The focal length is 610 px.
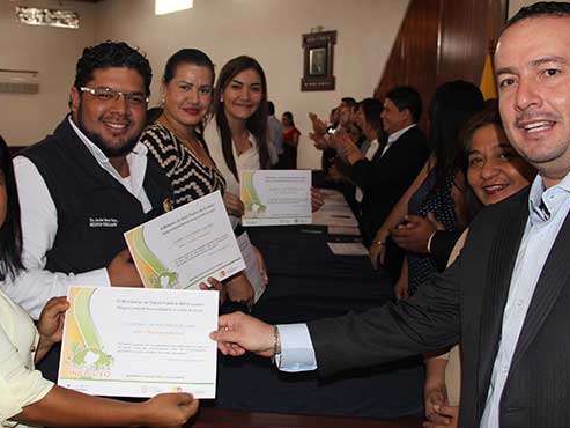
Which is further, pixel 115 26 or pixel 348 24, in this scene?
pixel 115 26

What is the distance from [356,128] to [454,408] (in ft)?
19.3

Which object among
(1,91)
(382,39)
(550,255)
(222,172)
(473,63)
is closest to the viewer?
(550,255)

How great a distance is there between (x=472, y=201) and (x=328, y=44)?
8.00m

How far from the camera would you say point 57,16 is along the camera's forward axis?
10.8 m

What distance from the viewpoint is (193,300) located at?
1.35 metres

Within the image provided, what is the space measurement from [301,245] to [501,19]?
2841 mm

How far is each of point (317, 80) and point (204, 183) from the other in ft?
26.2

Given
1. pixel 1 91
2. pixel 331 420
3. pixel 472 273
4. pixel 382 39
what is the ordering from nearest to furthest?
pixel 472 273 → pixel 331 420 → pixel 382 39 → pixel 1 91

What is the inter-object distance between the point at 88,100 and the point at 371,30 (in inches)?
314

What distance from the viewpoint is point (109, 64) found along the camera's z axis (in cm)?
179

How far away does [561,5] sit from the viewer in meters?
1.16

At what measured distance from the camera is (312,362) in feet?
5.08

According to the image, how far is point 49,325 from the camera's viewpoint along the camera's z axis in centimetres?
144

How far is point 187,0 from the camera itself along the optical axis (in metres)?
9.96

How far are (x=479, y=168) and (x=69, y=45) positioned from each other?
13921 millimetres

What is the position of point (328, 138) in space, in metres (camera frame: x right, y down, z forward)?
(0.33, -0.57, 4.57)

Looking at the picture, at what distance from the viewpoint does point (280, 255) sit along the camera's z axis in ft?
10.3

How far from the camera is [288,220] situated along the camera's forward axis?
121 inches

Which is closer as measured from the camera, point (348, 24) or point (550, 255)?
point (550, 255)

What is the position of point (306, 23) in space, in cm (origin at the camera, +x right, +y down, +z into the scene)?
(36, -313, 1004)

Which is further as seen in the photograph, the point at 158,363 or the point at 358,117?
the point at 358,117

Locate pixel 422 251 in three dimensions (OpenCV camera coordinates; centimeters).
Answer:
(51, 14, 228)
